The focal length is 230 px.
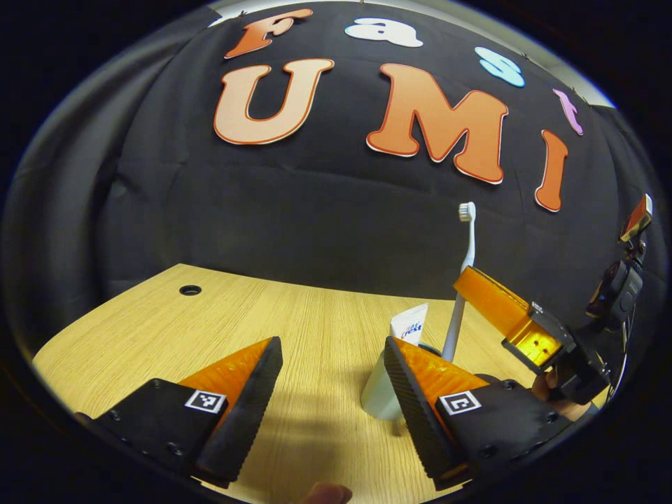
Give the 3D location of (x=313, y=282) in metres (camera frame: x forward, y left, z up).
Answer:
(0.601, 0.062, -0.094)

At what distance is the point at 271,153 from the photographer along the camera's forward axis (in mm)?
485

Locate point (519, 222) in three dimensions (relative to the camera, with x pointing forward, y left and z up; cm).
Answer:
(51.7, -56.6, 10.6)

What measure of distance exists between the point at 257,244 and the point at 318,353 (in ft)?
1.180

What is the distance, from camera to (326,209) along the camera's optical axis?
1.745 feet

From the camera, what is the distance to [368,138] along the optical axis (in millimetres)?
462

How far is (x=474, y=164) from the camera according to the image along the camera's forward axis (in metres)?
0.459

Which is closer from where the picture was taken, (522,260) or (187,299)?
(187,299)

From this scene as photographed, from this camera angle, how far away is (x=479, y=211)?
0.513 m

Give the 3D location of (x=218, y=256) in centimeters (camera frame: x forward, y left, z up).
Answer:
(57.7, 33.6, -1.3)

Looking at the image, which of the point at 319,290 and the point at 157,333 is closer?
the point at 157,333

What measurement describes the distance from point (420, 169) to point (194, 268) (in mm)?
693

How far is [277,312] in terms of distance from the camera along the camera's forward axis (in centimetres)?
44.7

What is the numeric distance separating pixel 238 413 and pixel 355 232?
514 millimetres

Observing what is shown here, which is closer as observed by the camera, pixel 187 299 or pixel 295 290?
pixel 187 299

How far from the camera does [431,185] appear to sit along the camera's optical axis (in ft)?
1.643

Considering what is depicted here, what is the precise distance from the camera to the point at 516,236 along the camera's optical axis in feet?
1.749

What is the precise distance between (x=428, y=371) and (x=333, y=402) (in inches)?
8.09

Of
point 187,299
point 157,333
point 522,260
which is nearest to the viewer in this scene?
point 157,333

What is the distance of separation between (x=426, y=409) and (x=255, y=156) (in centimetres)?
59.4

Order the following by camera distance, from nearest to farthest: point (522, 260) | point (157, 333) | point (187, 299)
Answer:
1. point (157, 333)
2. point (187, 299)
3. point (522, 260)

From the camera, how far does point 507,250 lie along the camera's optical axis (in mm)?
552

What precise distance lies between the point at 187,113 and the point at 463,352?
0.988m
